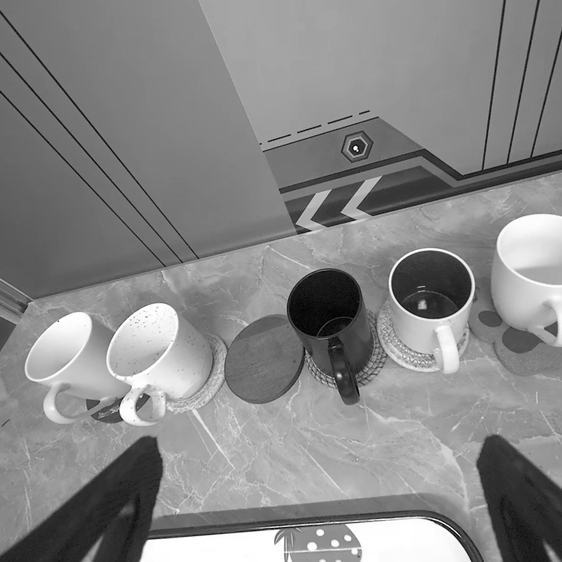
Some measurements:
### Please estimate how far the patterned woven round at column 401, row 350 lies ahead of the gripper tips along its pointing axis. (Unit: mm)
231 millimetres.

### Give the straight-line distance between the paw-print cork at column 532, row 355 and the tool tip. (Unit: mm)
330 millimetres.

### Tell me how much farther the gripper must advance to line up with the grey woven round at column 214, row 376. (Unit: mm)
258 millimetres.

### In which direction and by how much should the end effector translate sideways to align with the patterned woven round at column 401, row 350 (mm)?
95 millimetres right.

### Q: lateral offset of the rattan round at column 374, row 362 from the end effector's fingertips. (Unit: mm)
64 millimetres right.

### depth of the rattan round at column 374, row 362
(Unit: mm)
377 millimetres.

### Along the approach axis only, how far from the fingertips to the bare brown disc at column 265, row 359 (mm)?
259 millimetres.

